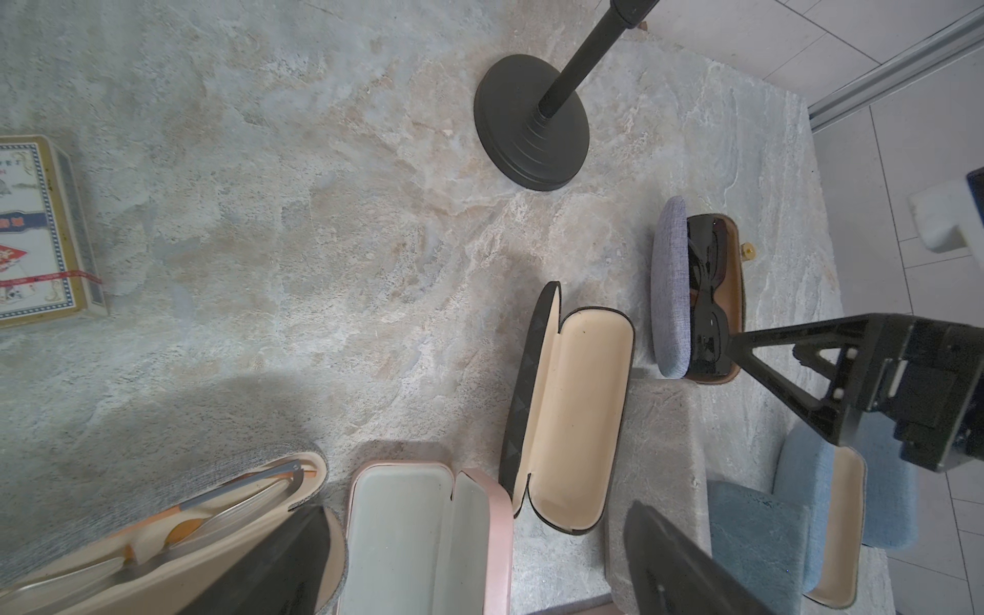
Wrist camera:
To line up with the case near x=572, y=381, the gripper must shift right.
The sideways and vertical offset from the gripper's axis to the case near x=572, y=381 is 8 cm to the right and 8 cm down.
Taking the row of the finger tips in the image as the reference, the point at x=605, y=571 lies below it.
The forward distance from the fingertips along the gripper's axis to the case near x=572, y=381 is 17 cm.
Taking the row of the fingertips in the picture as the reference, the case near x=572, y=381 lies above it.
